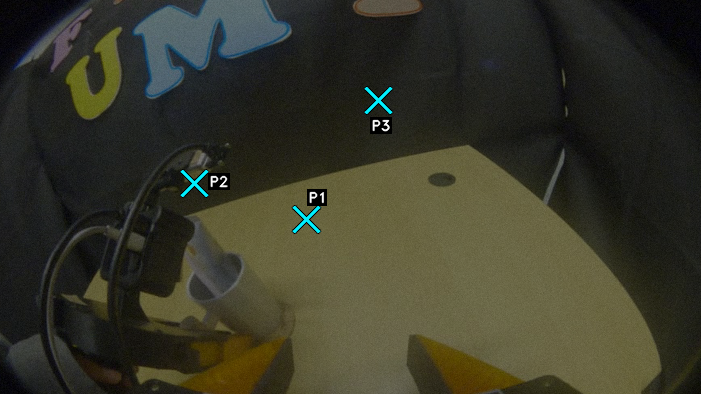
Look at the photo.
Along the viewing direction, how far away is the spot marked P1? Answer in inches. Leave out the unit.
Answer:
19.3
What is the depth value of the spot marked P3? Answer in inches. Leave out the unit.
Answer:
20.8
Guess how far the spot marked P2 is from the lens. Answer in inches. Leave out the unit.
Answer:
23.2
